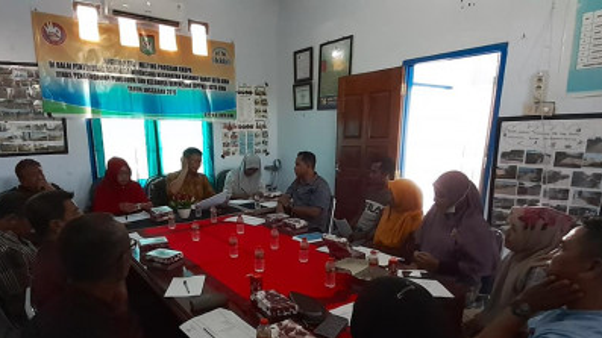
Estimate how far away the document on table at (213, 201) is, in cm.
322.3
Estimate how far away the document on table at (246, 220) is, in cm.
289.5
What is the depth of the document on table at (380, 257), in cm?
201.0
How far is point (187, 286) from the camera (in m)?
1.67
